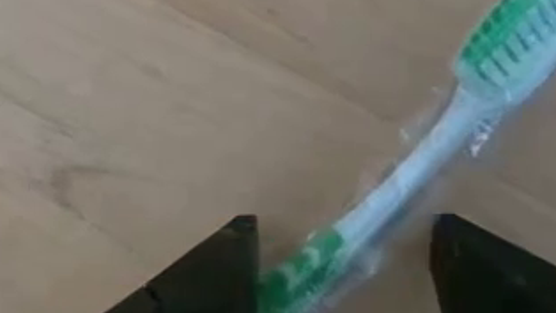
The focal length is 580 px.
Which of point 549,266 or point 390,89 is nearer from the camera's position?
point 549,266

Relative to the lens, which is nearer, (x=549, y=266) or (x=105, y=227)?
(x=549, y=266)

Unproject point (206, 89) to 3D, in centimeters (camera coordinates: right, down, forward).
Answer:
(-1.4, -1.4, 11.5)

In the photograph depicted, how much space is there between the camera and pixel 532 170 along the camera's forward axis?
106 mm

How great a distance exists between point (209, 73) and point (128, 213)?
0.033 meters

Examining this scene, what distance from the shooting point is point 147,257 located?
0.379ft

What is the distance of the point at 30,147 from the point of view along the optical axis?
12.0cm

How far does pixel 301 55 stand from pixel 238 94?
15 millimetres

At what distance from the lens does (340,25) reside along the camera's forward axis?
0.112 meters

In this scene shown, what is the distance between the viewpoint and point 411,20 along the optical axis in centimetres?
11.0

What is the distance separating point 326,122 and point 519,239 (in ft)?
0.139

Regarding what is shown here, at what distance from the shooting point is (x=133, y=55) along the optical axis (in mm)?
118

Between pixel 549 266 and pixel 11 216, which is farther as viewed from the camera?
pixel 11 216

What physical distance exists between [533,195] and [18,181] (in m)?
0.103

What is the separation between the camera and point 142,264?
116mm

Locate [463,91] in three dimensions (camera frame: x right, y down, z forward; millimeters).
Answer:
(35, -13, 108)

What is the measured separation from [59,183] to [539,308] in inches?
3.64

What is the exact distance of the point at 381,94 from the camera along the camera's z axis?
11.0 cm

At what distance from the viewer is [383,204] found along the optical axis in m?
0.109

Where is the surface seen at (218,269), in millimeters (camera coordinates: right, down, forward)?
(-8, 16, 79)
